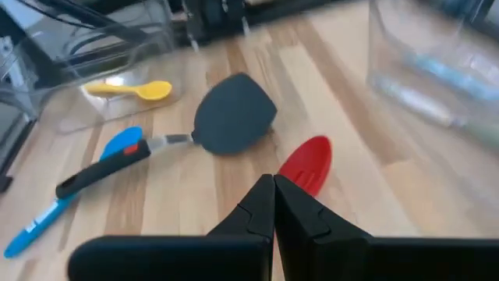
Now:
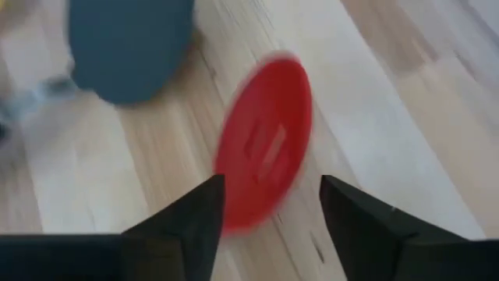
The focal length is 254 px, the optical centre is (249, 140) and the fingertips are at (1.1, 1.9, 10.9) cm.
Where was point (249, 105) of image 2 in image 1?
[297, 159]
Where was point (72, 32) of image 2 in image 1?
[199, 113]
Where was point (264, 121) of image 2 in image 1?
[304, 171]
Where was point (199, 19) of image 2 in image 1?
[273, 122]
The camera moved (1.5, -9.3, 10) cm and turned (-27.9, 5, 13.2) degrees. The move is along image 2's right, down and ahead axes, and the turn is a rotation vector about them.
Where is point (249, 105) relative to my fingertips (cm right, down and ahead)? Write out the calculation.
Match in image 1: (297, 159)
Lens distortion: small
Corrected for the turn = (297, 159) rotated by (27.9, -5, -13.2) degrees = (266, 20)
Parallax in y = 20 - 105 = -85 px
Pixels from centre = 20 - 140 = -120 px
Depth = (focal length * move down - pixels from centre * move ahead) / parallax = (254 * (-9.3) - (-120) * 10) / (-85) = (-2362.2 - (-1200)) / (-85) = -1162.2 / (-85) = 13.7 cm
Right of the camera = (x - centre x) * depth / focal length = (249 - 249) * 13.7 / 254 = 0.0 cm
Down from the camera = (y - centre y) * depth / focal length = (105 - 140) * 13.7 / 254 = -1.9 cm
Offset = (right, down, depth) - fingertips = (0.0, -1.9, 13.7) - (1.1, 1.9, 10.9) = (-1.1, -3.8, 2.8) cm
If I closed now, would that point be between the fingertips? no
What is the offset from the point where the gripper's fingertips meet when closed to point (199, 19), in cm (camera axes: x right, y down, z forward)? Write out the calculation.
Match in image 1: (273, 122)
Lens distortion: small
Corrected for the turn = (273, 122) rotated by (27.9, -5, -13.2) degrees = (231, -20)
Parallax in y = -20 - 19 = -39 px
Pixels from centre = -20 - 140 = -160 px
Depth = (focal length * move down - pixels from centre * move ahead) / parallax = (254 * (-9.3) - (-160) * 10) / (-39) = (-2362.2 - (-1600)) / (-39) = -762.2 / (-39) = 19.5 cm
Right of the camera = (x - centre x) * depth / focal length = (199 - 249) * 19.5 / 254 = -3.8 cm
Down from the camera = (y - centre y) * depth / focal length = (19 - 140) * 19.5 / 254 = -9.3 cm
Offset = (right, down, depth) - fingertips = (-3.8, -9.3, 19.5) - (1.1, 1.9, 10.9) = (-4.9, -11.2, 8.6) cm
If I closed now, would that point be between the fingertips? no
